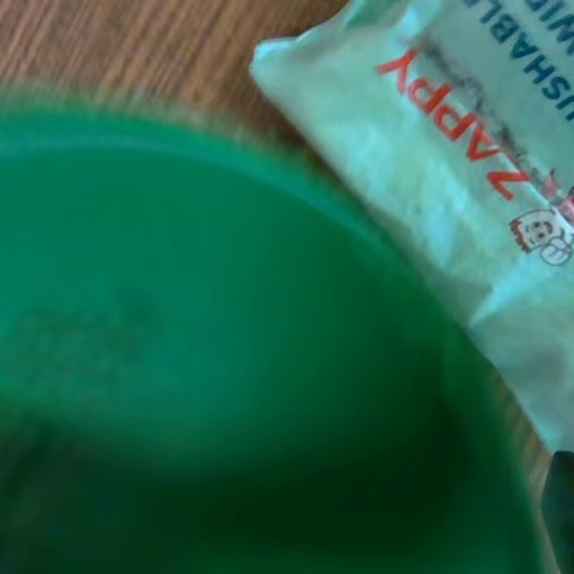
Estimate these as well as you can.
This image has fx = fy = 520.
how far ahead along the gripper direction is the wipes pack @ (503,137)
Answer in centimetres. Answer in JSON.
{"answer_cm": 3.1}
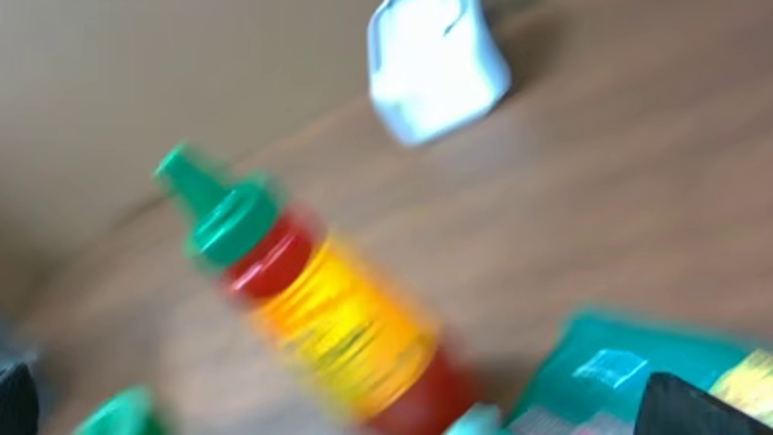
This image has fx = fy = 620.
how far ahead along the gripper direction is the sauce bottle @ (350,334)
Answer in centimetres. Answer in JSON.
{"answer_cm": 12.9}
